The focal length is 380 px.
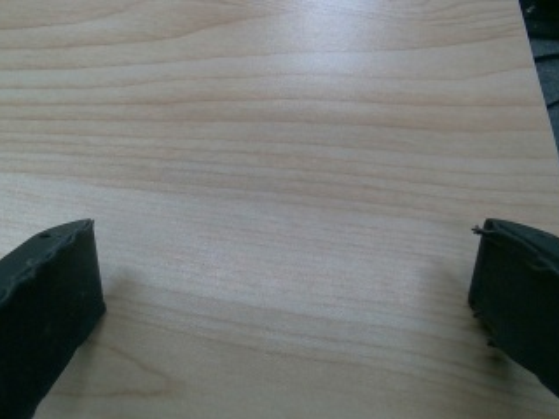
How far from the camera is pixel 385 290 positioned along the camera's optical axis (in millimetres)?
101

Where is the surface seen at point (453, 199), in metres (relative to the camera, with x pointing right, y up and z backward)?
(0.051, 0.003, -0.115)

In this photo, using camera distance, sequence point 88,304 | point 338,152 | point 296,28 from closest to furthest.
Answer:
point 88,304, point 338,152, point 296,28

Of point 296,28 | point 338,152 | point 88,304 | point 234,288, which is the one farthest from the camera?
point 296,28

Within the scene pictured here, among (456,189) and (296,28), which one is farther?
(296,28)

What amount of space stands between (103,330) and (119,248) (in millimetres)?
22

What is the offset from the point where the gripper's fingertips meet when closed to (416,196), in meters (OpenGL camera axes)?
(0.039, 0.012, -0.002)

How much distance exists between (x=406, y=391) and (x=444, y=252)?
3.9 centimetres

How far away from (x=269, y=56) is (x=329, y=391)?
0.356 ft

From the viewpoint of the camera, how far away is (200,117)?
0.12 m

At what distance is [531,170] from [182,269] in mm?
109

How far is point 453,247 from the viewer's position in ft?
0.35

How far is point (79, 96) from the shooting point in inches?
4.77

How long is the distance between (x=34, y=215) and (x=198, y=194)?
4.6cm

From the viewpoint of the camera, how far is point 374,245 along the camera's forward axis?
0.11m

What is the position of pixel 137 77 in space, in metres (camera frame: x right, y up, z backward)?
(-0.049, 0.045, -0.127)

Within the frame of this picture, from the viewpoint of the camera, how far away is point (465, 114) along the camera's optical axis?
0.425ft

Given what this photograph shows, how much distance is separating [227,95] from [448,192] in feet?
0.25

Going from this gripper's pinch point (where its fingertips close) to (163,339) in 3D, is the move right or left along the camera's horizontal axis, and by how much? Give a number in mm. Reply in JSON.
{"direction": "left", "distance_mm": 29}

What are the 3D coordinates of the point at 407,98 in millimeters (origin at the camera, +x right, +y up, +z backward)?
(43, 37, -131)

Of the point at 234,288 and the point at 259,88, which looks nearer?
the point at 234,288

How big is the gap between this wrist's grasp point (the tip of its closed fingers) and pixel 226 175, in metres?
0.03

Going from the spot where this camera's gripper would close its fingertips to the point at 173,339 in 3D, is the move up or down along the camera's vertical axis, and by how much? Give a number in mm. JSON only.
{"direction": "down", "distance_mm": 24}

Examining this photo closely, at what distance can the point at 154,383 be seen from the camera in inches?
3.41

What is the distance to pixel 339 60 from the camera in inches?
5.41

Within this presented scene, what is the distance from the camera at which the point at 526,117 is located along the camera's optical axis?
0.13 meters

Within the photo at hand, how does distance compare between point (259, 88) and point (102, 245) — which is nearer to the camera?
point (102, 245)
